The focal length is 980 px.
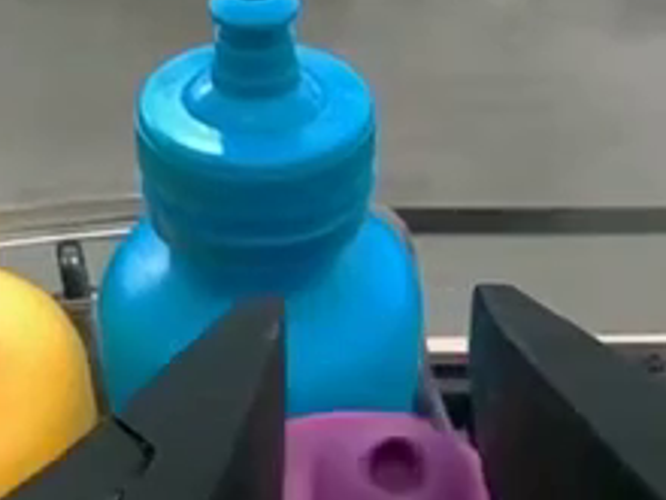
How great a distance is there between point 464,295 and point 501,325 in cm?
158.4

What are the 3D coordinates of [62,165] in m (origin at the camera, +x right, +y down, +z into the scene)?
(-0.525, -0.166, 1.889)

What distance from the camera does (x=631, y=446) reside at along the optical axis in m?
0.071

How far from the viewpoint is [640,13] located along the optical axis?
7.972ft

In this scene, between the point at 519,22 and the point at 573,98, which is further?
the point at 519,22

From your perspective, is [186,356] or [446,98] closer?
[186,356]

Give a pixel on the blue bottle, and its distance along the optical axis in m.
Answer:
[255, 246], 0.186 m

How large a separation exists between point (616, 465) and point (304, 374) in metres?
0.132

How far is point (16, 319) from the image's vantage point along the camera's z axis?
0.187m

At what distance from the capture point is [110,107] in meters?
2.047

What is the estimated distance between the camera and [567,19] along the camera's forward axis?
7.847 feet

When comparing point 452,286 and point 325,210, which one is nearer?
point 325,210

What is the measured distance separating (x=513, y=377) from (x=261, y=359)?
23 millimetres

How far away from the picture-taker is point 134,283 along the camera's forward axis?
0.675 feet

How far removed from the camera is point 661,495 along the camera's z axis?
65 mm

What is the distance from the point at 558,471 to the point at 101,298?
15.1cm

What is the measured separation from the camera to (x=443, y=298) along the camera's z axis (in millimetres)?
1664

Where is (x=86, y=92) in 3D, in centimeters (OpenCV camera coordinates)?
(-53.0, -33.9, 208.3)
